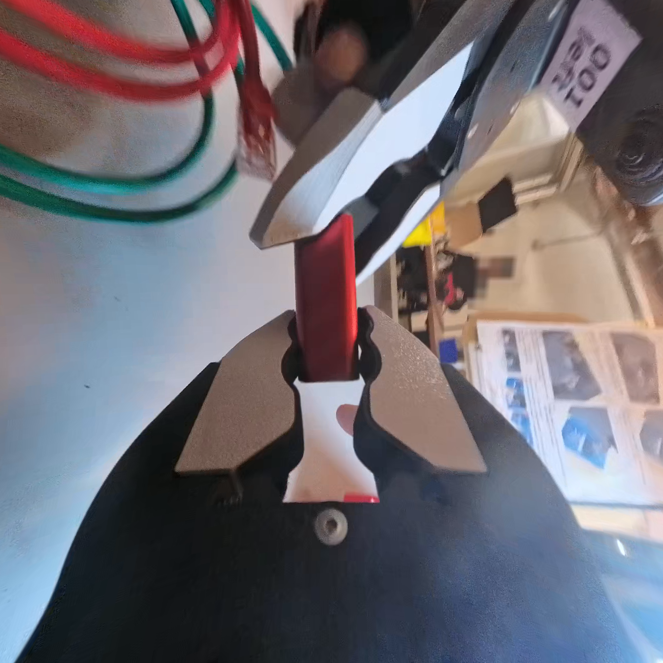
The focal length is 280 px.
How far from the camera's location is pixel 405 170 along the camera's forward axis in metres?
0.152

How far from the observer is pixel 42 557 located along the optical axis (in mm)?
96

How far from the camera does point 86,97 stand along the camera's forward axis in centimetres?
12.3

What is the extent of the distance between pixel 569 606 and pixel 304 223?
0.344ft

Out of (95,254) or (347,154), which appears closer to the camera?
(347,154)

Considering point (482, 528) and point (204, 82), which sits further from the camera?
point (204, 82)

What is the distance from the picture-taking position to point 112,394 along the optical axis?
120mm

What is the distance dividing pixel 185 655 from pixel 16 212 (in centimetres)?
14.1

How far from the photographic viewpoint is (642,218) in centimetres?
304.9

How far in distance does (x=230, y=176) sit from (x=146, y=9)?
3.63 inches

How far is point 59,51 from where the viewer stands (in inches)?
4.57

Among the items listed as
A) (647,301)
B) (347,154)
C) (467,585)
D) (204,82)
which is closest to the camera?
(467,585)

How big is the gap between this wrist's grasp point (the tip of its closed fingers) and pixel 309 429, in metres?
0.157

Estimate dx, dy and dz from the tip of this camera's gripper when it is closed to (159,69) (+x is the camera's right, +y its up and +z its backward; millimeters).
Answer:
(-98, 142, -15)

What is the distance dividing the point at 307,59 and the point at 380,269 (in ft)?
1.612

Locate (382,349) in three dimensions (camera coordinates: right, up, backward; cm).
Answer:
(1.8, -0.7, -9.9)

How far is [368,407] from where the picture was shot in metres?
0.077

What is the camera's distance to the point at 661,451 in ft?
1.427

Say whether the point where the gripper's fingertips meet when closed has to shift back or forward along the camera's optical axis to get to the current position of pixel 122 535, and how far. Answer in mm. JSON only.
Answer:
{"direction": "back", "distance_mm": 92}

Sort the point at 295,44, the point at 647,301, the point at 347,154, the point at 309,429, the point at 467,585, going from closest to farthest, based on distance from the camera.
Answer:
the point at 467,585, the point at 347,154, the point at 295,44, the point at 309,429, the point at 647,301

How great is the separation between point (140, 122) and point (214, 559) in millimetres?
194

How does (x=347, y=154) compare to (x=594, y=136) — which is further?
(x=594, y=136)

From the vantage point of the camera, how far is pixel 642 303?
11.234ft

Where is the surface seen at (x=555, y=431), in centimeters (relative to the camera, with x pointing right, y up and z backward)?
(36.0, -16.1, -44.7)

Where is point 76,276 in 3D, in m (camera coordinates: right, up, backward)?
(-0.104, 0.023, -0.113)

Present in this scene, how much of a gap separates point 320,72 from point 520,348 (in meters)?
0.535

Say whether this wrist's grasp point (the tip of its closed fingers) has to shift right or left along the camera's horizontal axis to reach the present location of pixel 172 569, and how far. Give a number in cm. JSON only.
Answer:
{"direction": "left", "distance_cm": 2.5}
